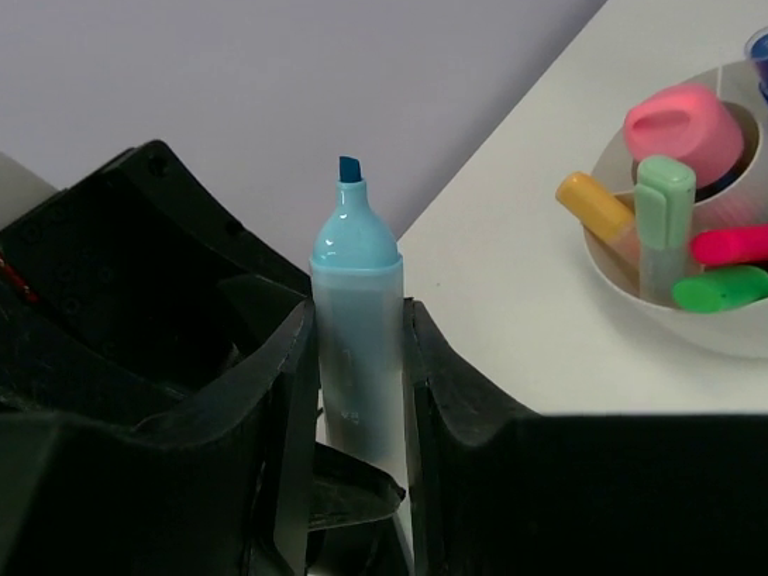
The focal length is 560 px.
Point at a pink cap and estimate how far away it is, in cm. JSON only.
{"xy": [682, 124], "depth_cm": 23.4}
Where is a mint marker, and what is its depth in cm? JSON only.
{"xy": [357, 262], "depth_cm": 13.3}
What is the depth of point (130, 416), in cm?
13.7
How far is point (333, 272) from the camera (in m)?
0.134
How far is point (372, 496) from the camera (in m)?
0.142
